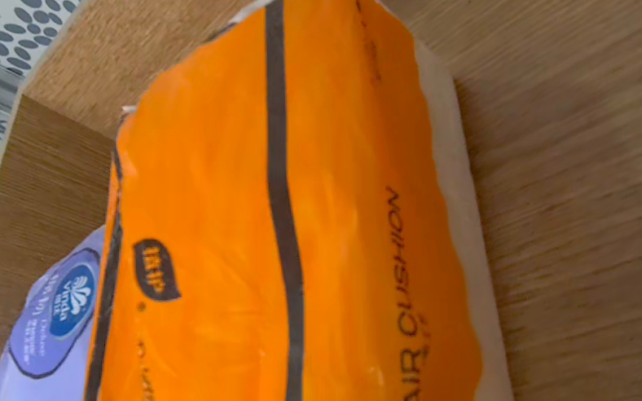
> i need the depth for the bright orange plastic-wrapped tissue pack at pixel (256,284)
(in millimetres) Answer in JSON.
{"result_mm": 106}
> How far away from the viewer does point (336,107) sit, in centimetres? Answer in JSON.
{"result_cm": 10.9}
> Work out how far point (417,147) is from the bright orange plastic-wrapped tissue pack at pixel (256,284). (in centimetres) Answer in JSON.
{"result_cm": 4.5}
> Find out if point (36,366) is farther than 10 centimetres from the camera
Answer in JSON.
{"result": true}
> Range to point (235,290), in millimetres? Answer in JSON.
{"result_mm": 108}
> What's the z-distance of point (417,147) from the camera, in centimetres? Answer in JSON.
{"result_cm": 12.1}
